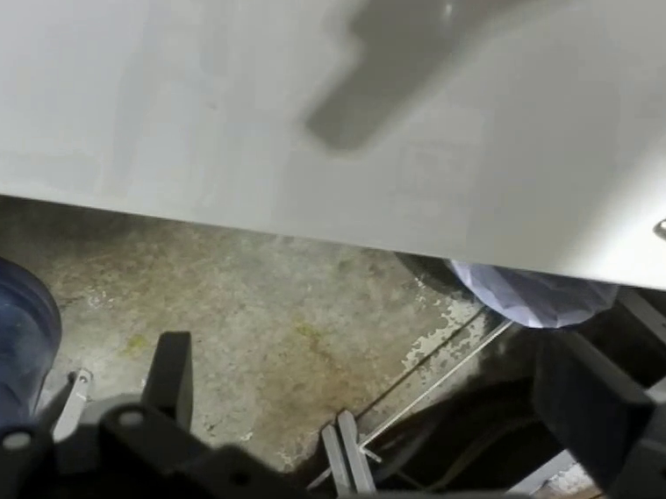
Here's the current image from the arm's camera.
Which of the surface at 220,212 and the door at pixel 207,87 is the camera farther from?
surface at 220,212

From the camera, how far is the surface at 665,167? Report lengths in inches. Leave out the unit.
7.2

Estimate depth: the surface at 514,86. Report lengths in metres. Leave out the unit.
0.163

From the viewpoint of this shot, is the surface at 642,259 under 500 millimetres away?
Yep

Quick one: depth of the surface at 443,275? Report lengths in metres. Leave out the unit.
1.129

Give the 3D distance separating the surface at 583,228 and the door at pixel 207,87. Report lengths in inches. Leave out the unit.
4.6

